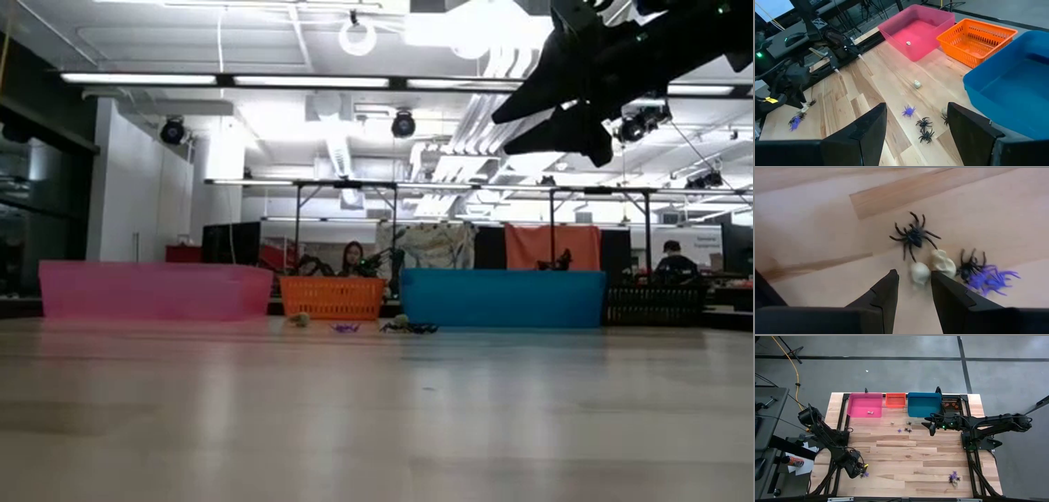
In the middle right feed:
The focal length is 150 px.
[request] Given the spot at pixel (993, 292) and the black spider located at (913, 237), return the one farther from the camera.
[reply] The spot at pixel (993, 292) is deeper.
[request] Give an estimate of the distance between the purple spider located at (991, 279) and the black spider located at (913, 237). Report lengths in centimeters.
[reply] Somewhere around 8.4cm.
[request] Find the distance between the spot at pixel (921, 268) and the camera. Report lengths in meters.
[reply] Depth: 0.111m.
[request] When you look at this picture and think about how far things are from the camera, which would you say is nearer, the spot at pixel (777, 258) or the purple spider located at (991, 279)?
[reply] The closer one is the spot at pixel (777, 258).
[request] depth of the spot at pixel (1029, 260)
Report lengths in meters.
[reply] 0.128m or so.
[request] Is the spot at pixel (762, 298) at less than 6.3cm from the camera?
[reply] no
